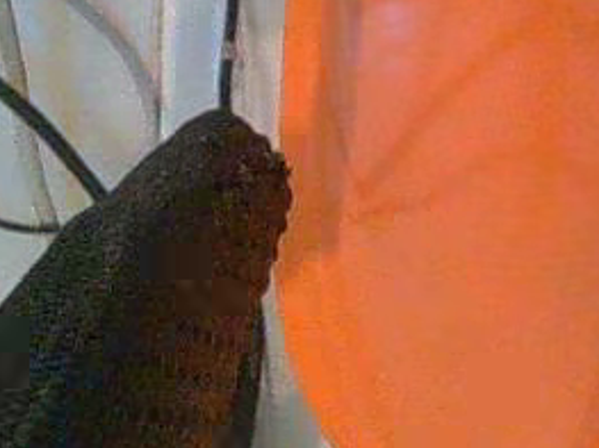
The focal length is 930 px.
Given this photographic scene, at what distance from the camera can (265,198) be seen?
10.3cm

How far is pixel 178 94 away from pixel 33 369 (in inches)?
16.08

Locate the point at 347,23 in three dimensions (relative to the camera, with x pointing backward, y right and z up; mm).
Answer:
(-266, 14, 58)

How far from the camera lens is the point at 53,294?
74 millimetres

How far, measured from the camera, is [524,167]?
161 mm

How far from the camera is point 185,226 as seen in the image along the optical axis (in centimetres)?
8.5

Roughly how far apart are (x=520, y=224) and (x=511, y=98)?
0.023 m

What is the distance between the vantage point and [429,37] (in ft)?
0.675

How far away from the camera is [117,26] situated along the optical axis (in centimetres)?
46.7

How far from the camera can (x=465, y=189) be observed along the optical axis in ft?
0.616

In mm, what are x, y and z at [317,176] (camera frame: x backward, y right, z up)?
(-293, 6, 15)

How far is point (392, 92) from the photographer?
23.1 cm

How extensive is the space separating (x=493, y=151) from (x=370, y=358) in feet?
0.277

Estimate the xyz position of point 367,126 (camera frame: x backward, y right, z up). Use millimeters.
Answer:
(-250, 19, 26)

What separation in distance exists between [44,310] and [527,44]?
109mm

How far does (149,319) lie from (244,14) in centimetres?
38.3

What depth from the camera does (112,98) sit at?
46.8 cm
